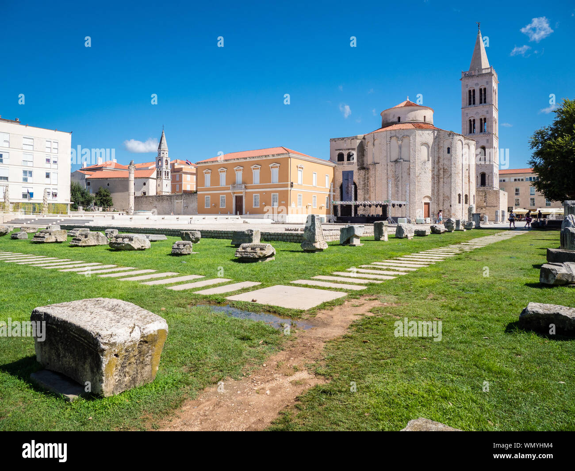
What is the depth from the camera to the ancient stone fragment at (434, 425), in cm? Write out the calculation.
Opposite edges: (400, 429), (460, 429)
Actual size across the line of sight ≈ 33.3 cm
Size in pixels = 460 - 400 = 60 px
Focal length ≈ 350 px
Distance from the camera = focal length * actual size / size in pixels = 350 * 33.3 / 60 = 194.2 cm
